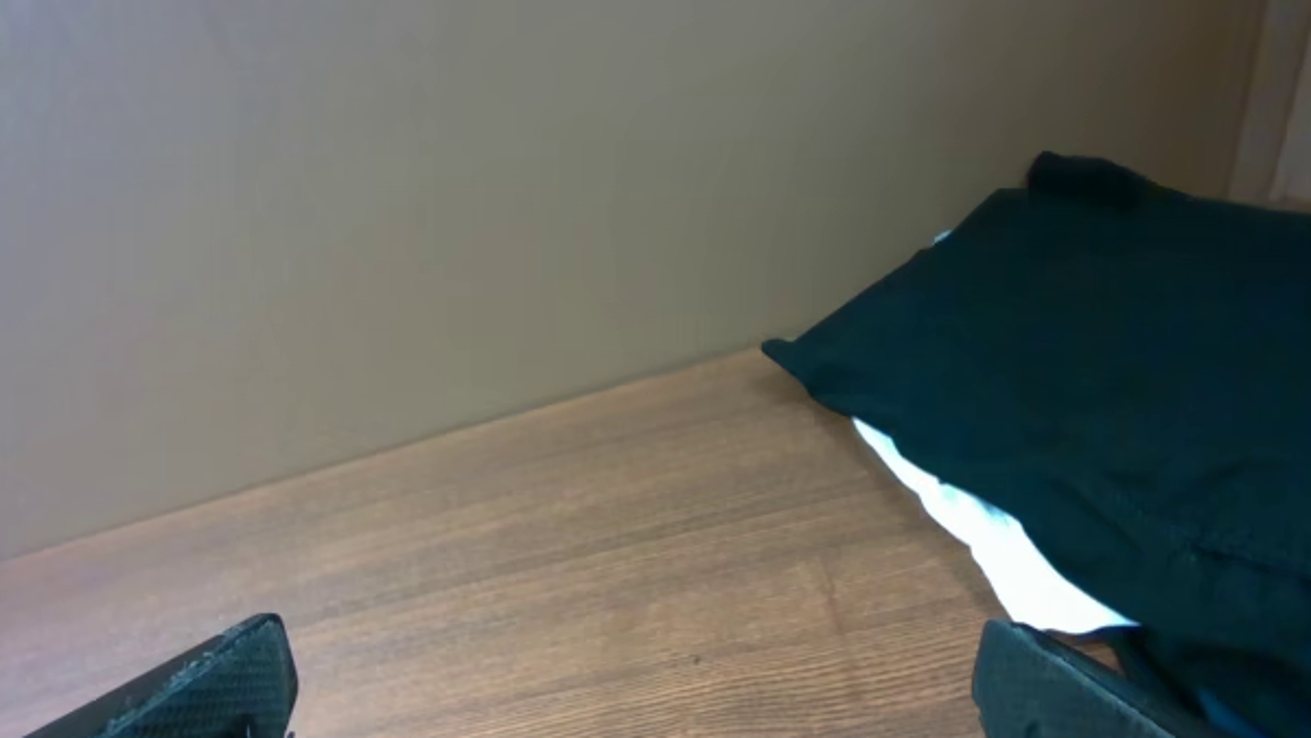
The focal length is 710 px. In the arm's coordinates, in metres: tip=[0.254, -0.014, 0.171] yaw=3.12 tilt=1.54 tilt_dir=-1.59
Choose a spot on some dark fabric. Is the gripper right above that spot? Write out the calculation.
Dark fabric: at (1097, 360)
Where the gripper would land: below the picture
Offset right in the picture ≈ 0.211 m
Offset up in the picture ≈ 0.285 m
Picture right, in the arm's axes = (cos(yaw), sin(yaw)) = (cos(3.12), sin(3.12)) = (-1.000, 0.022)
Picture up, in the arm's axes = (-sin(yaw), cos(yaw)) = (-0.022, -1.000)
Move = offset right · picture right + offset up · picture up = 0.211 · (-1.000, 0.022) + 0.285 · (-0.022, -1.000) = (-0.217, -0.280) m
New position = tip + move = (0.254, -0.014) + (-0.217, -0.280) = (0.037, -0.294) m
Length of the move = √((-0.217)² + (-0.280)²) = 0.354 m
Lined up (within 0.02 m)? 0.354 ≥ 0.02, so no
